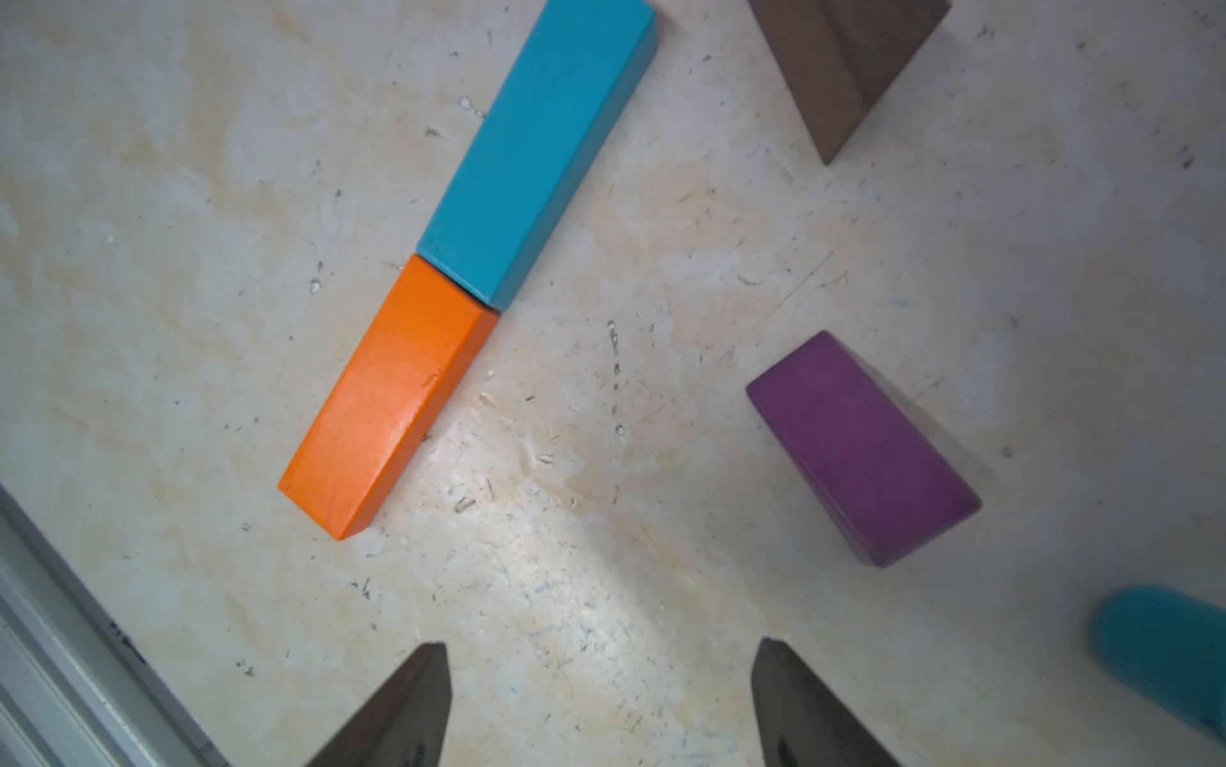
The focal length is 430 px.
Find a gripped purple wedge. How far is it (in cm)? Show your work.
Location: (891, 491)
Edges: (810, 485), (905, 416)
Apparent span = sqrt((905 - 810)**2 + (485 - 416)**2) = 117 px
Real span ~ 3.1 cm
Distance = focal length * real span / apparent span = 430 * 3.1 / 117 = 11.4 cm
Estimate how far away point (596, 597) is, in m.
0.15
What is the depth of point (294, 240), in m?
0.16
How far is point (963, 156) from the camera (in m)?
0.12
